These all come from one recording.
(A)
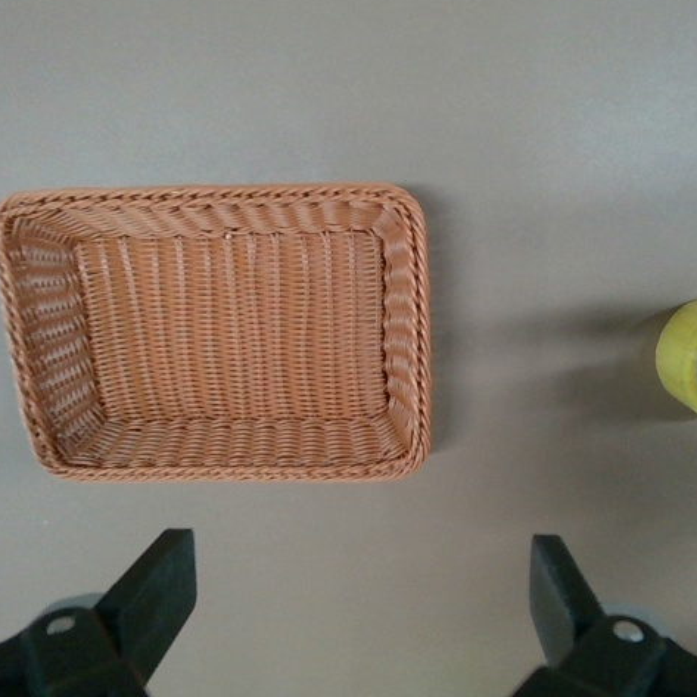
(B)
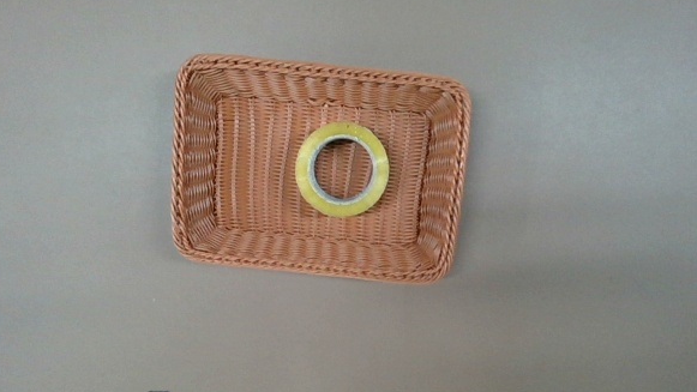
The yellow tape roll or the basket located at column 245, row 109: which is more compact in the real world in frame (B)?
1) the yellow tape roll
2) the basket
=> 1) the yellow tape roll
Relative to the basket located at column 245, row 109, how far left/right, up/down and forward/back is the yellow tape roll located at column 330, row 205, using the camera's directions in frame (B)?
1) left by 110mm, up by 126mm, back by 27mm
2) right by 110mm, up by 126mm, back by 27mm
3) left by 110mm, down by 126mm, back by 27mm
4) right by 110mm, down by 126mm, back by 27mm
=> 4) right by 110mm, down by 126mm, back by 27mm
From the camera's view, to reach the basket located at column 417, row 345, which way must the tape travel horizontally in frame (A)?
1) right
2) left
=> 2) left
